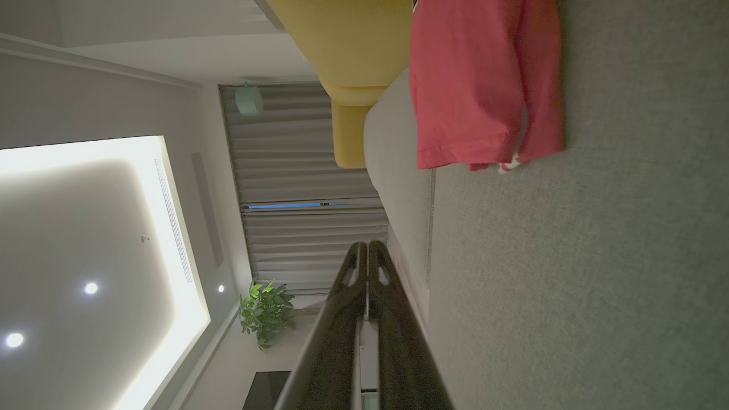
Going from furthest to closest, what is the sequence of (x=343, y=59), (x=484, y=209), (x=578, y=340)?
(x=343, y=59), (x=484, y=209), (x=578, y=340)

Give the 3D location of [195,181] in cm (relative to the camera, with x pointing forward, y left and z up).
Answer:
(325.0, 198.6, 53.4)

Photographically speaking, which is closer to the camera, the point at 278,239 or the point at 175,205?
the point at 175,205

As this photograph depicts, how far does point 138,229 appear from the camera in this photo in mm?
2545

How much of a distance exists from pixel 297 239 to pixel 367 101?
2532 millimetres

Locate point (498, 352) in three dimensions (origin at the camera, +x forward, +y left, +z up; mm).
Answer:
(216, -104, -97)

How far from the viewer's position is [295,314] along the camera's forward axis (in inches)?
145.09

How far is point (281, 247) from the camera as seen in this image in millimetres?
4068

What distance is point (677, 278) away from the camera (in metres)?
0.098

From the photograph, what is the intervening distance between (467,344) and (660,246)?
0.199m

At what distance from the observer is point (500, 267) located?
0.692 ft

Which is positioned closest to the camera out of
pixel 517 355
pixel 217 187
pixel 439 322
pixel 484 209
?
pixel 517 355

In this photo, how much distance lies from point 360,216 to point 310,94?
167.7 cm

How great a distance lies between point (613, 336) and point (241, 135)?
12.996 ft

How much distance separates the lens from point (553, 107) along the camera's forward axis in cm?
14.3

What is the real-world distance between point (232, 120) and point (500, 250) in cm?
391.0

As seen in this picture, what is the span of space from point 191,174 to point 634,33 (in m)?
3.738

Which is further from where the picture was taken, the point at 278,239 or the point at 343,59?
the point at 278,239

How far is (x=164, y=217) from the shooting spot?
2.869 meters

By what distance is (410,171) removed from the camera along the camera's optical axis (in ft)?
2.107

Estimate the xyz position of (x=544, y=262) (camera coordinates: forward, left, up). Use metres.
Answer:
(0.165, -0.106, -0.021)

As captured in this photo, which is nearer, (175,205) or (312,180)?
(175,205)

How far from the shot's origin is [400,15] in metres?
0.488
